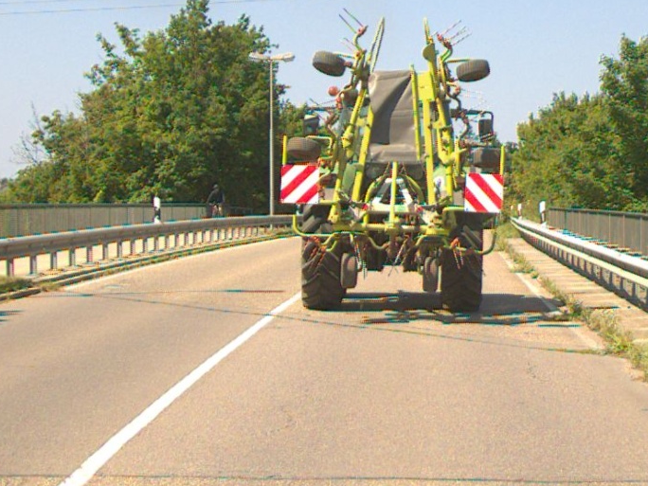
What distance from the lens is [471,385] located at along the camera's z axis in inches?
474

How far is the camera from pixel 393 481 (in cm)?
813

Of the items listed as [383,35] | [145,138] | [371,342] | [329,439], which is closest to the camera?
[329,439]

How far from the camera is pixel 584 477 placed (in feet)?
27.2

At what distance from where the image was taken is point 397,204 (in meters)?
17.1

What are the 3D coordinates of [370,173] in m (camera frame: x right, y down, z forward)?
(0.59, -0.84, 19.42)

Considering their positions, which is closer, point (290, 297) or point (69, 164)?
point (290, 297)

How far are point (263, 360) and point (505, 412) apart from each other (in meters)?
3.67

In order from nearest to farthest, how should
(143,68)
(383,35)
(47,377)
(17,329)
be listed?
(47,377) < (17,329) < (383,35) < (143,68)

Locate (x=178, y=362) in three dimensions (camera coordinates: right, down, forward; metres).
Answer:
(-1.28, 1.00, 13.66)

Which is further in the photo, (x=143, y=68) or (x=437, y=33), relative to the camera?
(x=143, y=68)

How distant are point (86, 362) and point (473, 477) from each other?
6133mm

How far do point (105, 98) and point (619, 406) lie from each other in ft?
191

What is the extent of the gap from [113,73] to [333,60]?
6402 centimetres

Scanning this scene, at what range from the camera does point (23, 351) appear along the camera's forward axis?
48.2 feet

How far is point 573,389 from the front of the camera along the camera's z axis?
11582 mm

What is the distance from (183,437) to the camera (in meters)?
9.56

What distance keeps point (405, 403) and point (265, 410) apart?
3.47 ft

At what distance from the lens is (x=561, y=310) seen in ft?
64.5

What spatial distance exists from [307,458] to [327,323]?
877 centimetres

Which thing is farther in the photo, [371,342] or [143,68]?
[143,68]

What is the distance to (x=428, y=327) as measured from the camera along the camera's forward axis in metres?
17.2

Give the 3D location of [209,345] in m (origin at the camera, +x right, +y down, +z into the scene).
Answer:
(-1.12, 0.95, 15.21)
